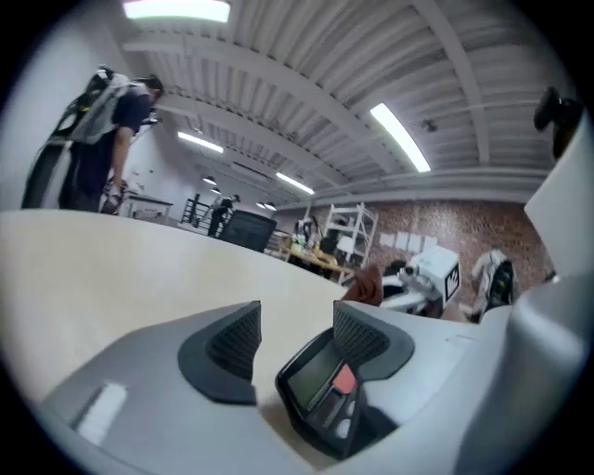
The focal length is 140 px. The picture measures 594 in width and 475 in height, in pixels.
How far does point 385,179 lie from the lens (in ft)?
8.332

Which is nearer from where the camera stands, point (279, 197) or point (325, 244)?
point (325, 244)

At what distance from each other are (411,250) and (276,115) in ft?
12.146

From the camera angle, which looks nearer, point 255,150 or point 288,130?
point 288,130

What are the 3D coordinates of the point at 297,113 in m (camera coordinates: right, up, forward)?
(0.050, 2.275, 2.137)

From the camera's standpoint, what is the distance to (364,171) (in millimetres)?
3206

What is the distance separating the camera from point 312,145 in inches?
116.65

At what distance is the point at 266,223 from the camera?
1279 mm

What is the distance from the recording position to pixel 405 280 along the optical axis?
0.217 m

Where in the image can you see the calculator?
(319, 382)

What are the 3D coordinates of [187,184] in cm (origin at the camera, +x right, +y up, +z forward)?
(-392.6, 186.2, 424.3)

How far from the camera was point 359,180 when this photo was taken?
144.70 inches

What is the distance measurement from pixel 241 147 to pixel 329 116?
3144 millimetres

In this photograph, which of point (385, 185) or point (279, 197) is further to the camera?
point (279, 197)

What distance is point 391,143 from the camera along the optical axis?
2.003 meters

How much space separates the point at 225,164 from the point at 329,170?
3.601 metres

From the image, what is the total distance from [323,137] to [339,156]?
66.5 cm

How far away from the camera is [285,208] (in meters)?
4.951
